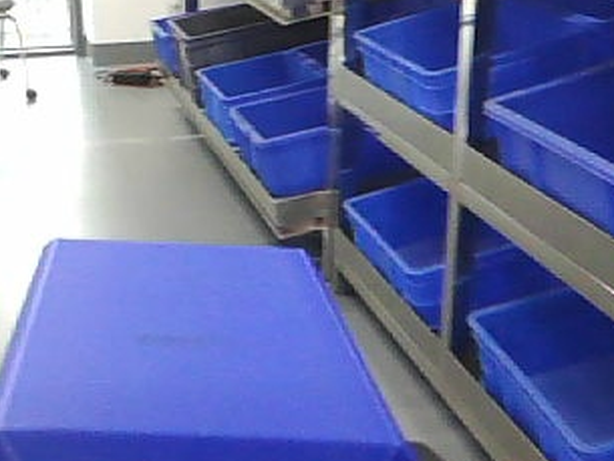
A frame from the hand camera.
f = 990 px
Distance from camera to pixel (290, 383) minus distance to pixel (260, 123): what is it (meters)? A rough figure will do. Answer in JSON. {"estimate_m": -2.8}
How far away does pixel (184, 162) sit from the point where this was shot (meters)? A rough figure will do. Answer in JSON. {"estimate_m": 3.5}
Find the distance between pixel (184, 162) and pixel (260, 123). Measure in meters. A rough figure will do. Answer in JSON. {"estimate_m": 0.7}
